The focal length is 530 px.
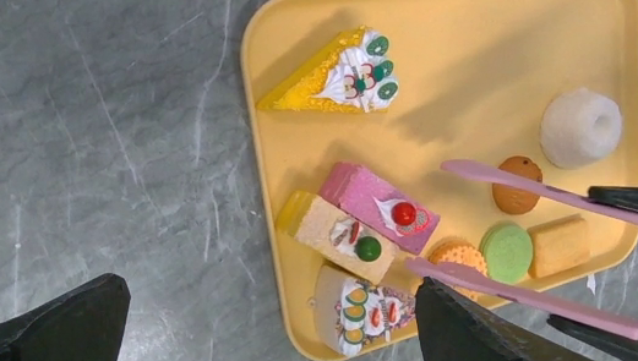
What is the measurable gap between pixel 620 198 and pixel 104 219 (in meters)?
0.260

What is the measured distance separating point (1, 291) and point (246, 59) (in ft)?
0.585

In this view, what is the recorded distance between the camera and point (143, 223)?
28.7cm

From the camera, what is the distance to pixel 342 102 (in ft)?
0.941

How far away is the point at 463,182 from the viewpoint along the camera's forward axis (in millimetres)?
371

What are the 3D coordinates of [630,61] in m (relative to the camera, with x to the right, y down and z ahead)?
(0.234, -0.089, 0.417)

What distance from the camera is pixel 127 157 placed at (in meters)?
0.280

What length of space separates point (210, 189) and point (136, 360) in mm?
107

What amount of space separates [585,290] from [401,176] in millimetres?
207

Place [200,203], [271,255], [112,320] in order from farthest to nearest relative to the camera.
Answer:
1. [271,255]
2. [200,203]
3. [112,320]

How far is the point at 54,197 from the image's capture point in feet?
0.876

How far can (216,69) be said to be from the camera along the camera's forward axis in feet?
0.972

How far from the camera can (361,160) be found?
1.106ft

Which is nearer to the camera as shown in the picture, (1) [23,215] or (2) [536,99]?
(1) [23,215]

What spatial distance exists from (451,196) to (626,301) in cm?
21.6

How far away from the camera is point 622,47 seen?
41.7 centimetres

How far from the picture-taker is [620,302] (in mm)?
455

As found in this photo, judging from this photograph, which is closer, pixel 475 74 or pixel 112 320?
pixel 112 320

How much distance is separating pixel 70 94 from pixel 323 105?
0.429ft

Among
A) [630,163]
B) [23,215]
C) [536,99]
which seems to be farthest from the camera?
[630,163]

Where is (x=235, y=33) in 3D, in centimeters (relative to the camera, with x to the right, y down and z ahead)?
(-4.7, -8.1, 30.0)

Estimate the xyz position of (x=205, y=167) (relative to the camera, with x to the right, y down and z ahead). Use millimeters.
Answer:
(-65, -7, 298)
